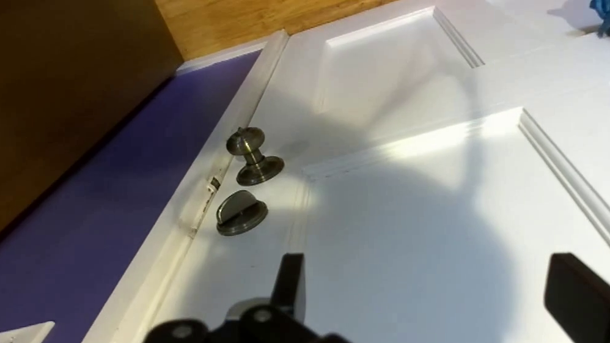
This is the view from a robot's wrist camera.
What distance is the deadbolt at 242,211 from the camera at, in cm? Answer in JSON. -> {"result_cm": 52}
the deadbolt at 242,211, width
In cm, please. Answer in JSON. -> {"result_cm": 6}
